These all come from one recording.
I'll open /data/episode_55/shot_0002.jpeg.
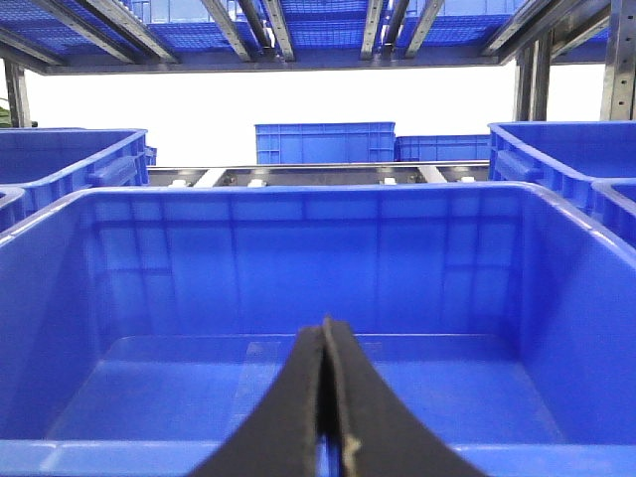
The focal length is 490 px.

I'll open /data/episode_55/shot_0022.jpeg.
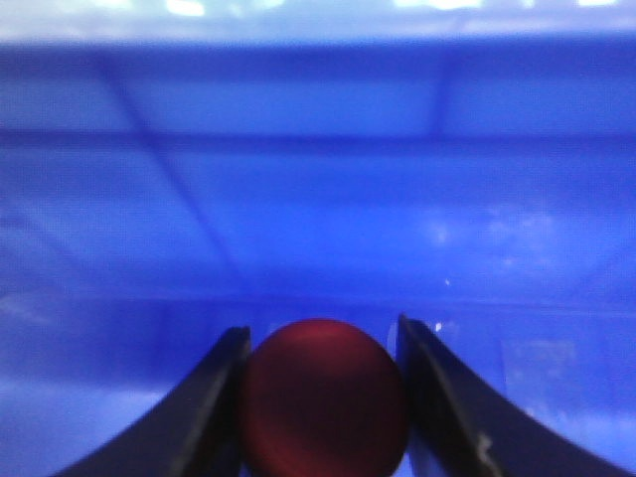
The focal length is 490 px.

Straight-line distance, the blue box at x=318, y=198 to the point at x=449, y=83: 0.06 metres.
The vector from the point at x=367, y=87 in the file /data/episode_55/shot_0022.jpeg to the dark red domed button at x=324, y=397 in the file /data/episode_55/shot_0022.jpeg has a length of 0.07 metres.
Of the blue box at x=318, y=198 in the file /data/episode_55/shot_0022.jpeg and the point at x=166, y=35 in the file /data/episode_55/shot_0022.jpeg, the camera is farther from the blue box at x=318, y=198 in the file /data/episode_55/shot_0022.jpeg.
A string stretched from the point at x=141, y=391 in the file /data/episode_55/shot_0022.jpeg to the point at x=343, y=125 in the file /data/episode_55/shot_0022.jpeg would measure 0.17 metres.
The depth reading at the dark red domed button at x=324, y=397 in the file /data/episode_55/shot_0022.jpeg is 0.09 metres.
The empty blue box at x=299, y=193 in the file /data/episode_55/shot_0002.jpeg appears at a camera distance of 0.45 metres.
